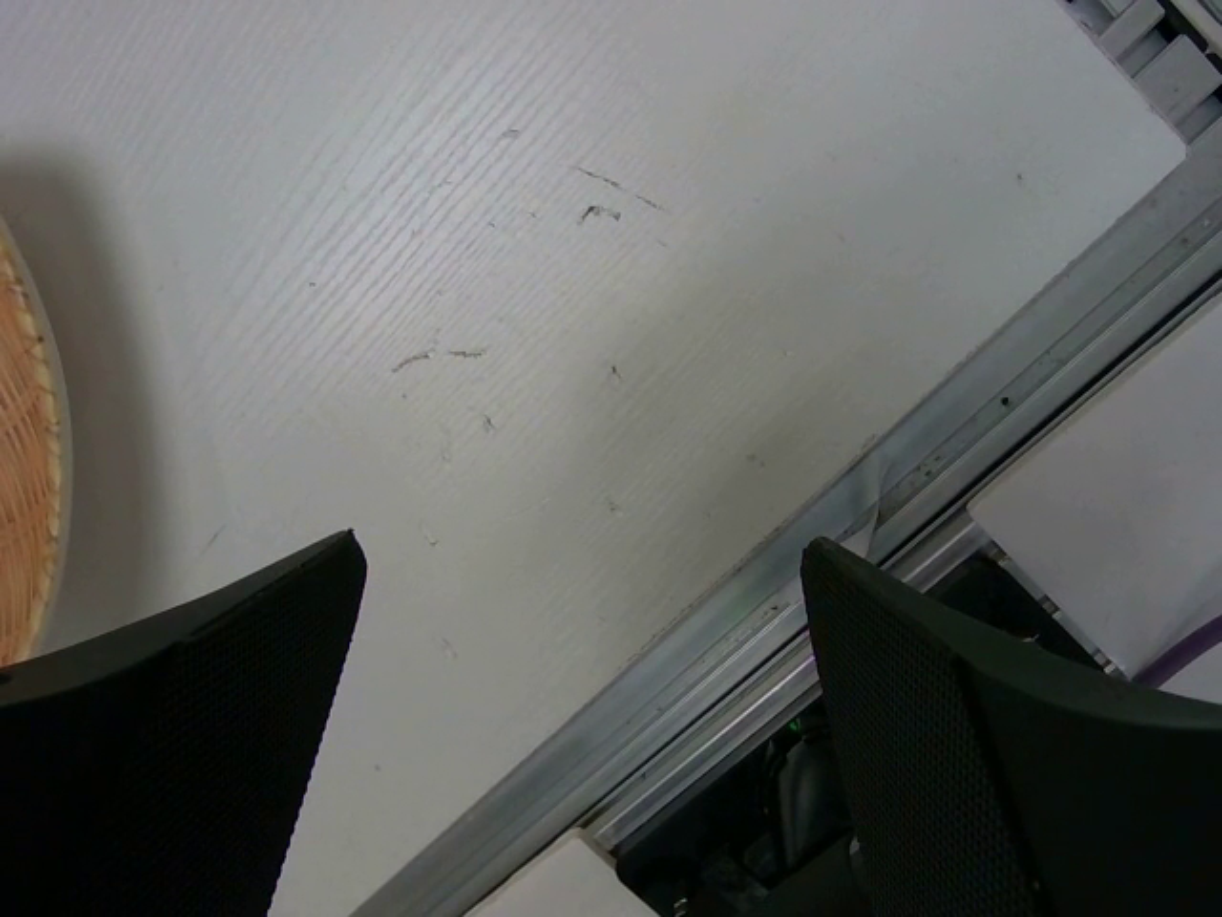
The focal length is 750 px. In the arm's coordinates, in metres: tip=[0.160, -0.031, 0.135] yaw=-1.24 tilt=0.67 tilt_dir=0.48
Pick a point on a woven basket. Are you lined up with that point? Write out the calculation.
Woven basket: at (31, 383)
Spot straight below the gripper: (633, 438)
Offset right in the picture ≈ -0.222 m
Offset up in the picture ≈ 0.017 m
Picture right, in the arm's axes = (cos(yaw), sin(yaw)) = (cos(-1.24), sin(-1.24)) = (0.325, -0.946)
Picture up, in the arm's axes = (-sin(yaw), cos(yaw)) = (0.946, 0.325)
Move = offset right × picture right + offset up × picture up = -0.222 × (0.325, -0.946) + 0.017 × (0.946, 0.325) = (-0.056, 0.216) m
New position = tip + move = (0.160, -0.031) + (-0.056, 0.216) = (0.104, 0.185) m
Length of the move = √((-0.056)² + 0.216²) = 0.223 m
Lined up (within 0.02 m)? 0.223 ≥ 0.02, so no
